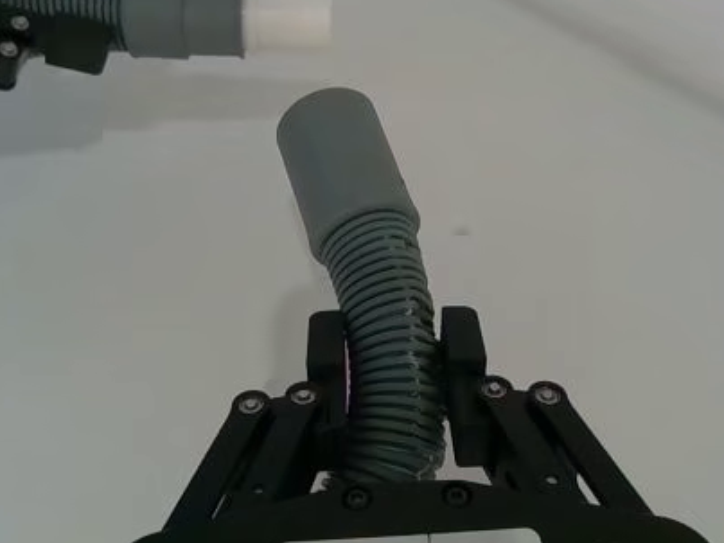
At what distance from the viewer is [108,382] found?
0.666 ft

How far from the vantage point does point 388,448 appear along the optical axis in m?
0.15

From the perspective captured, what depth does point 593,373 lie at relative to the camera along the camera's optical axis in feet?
0.69

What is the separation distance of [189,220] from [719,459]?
0.579 ft

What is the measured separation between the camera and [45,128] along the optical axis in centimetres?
25.6

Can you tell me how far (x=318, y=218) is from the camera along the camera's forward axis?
0.17 meters

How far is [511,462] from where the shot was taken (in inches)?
5.56

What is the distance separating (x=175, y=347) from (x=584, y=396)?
0.12 meters

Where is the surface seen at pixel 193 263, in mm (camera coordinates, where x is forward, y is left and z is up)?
(226, 54, 3)

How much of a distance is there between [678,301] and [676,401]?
36 millimetres

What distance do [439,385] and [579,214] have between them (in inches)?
4.36

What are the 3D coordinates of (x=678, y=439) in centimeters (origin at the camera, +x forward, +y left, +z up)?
(19.9, -8.9, -4.8)

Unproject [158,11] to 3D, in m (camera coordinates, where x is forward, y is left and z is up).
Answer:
(0.194, 0.056, 0.072)

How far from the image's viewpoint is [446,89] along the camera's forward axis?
10.80 inches

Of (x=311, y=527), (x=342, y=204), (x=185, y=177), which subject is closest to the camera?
(x=311, y=527)

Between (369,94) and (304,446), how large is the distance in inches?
6.41

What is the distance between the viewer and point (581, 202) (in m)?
0.24

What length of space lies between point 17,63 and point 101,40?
0.02 m

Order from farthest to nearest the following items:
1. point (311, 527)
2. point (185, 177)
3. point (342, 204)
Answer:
point (185, 177) → point (342, 204) → point (311, 527)

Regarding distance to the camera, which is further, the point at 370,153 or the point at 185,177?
the point at 185,177

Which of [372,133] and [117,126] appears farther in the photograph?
[117,126]

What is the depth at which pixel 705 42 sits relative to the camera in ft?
0.99

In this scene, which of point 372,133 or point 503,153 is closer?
point 372,133
